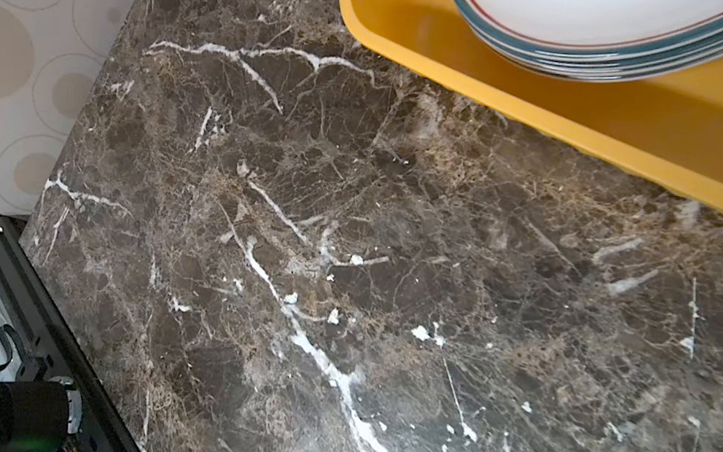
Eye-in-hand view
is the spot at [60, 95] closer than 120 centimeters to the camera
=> yes
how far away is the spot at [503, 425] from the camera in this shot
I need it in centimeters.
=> Maybe 27.1 centimeters.
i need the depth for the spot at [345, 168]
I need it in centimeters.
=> Its depth is about 35.5 centimeters.
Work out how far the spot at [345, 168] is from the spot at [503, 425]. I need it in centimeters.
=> They're about 18.4 centimeters apart.
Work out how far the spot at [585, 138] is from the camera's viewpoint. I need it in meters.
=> 0.210 meters.
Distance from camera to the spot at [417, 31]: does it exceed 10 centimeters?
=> yes
